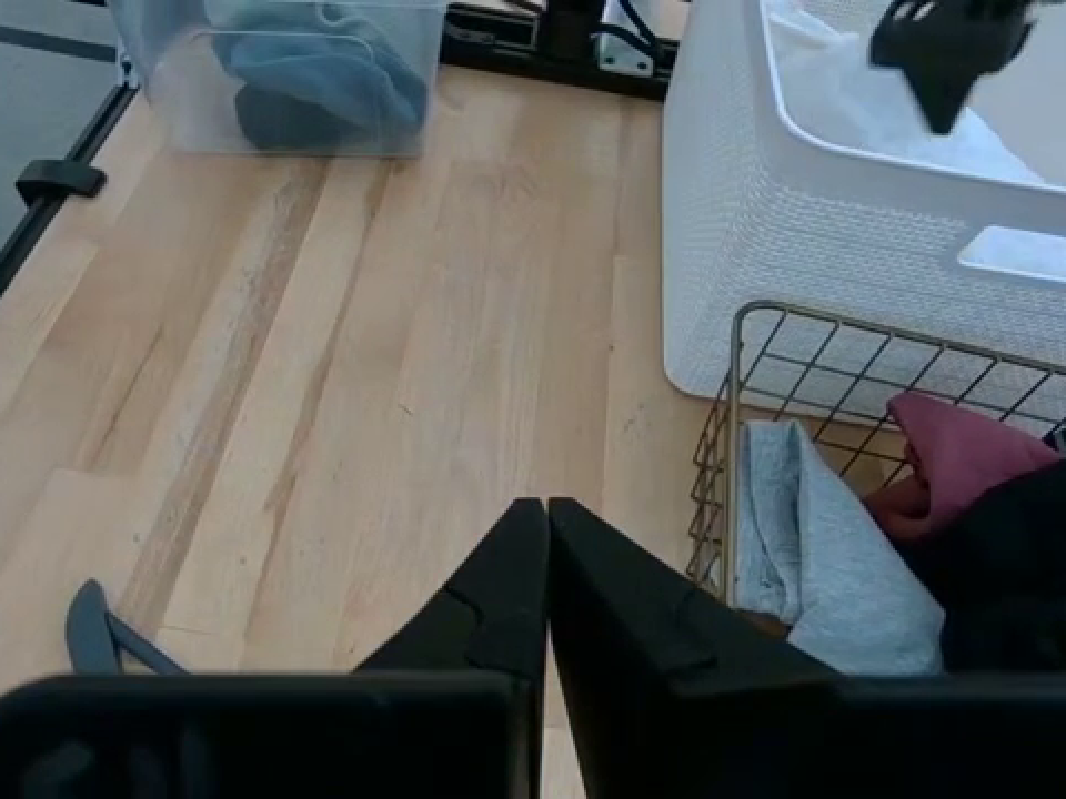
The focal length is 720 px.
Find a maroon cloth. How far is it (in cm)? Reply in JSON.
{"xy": [969, 453], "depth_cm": 37.4}
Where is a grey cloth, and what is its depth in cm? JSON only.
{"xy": [827, 578], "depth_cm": 36.7}
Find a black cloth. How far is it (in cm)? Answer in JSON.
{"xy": [1038, 569], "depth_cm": 33.6}
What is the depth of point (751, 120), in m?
0.36
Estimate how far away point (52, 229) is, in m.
0.53
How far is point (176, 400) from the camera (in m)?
0.46
